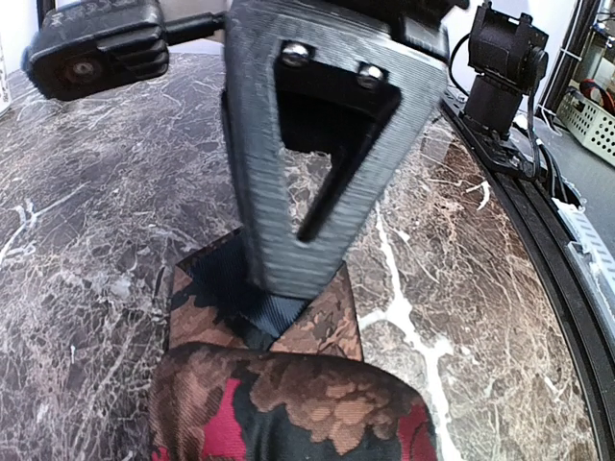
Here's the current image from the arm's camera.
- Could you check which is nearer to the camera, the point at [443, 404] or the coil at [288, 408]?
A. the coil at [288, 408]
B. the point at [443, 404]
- A.
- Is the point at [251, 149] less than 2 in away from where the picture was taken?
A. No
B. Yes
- A.
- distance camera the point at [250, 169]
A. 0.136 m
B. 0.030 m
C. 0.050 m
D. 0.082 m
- D.
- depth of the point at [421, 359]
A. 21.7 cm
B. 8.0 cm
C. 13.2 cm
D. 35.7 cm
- C.
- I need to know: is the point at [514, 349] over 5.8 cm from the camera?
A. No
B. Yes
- B.
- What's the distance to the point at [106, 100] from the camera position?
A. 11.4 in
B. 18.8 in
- A.
